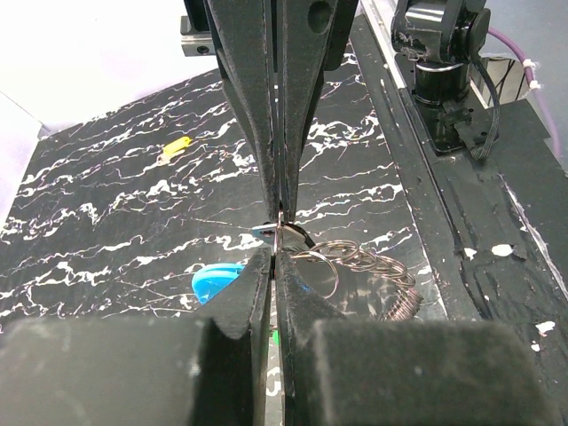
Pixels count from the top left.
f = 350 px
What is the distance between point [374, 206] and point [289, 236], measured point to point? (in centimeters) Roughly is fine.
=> Approximately 28 centimeters.
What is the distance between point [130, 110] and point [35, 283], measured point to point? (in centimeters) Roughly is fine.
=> Approximately 37 centimeters.
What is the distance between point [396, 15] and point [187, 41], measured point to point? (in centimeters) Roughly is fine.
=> Approximately 29 centimeters.
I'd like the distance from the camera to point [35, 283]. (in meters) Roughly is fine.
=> Approximately 0.54 meters.
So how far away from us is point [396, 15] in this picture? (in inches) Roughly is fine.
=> Approximately 14 inches.
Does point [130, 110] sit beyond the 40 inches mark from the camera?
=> No.
